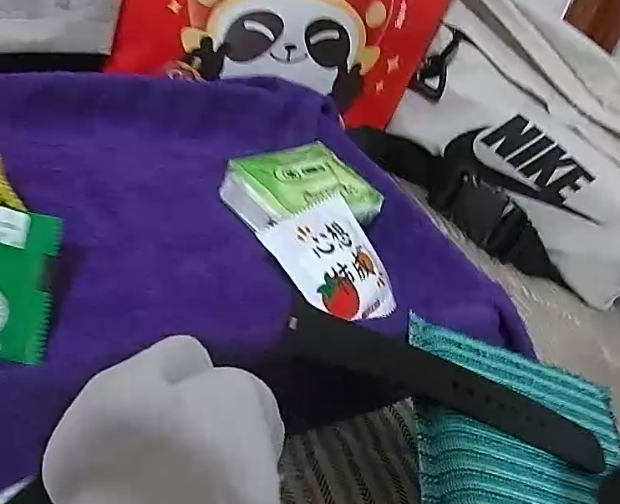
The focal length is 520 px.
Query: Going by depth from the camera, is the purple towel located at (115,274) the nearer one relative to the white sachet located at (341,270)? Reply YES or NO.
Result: YES
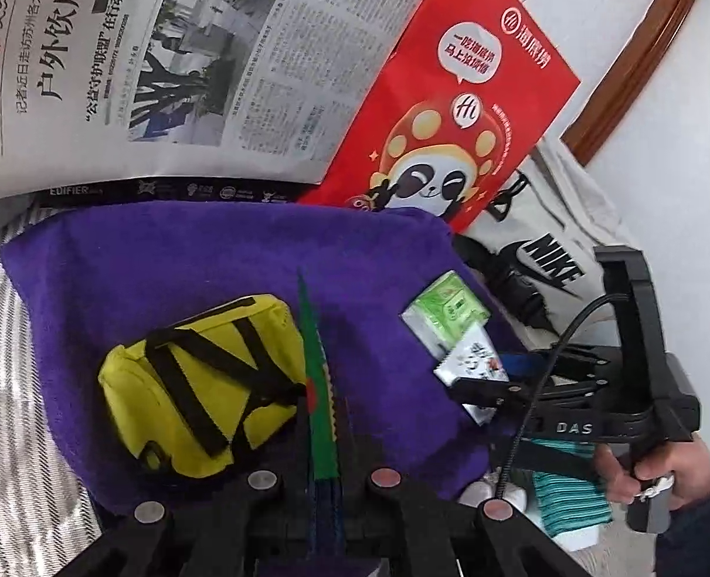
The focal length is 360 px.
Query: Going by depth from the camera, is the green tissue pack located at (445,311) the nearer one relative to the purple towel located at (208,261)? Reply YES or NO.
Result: NO
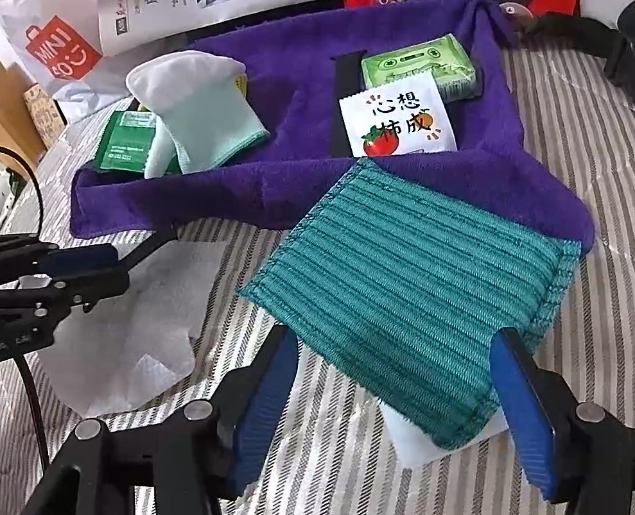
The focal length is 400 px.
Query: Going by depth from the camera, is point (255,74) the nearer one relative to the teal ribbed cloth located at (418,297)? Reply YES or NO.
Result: NO
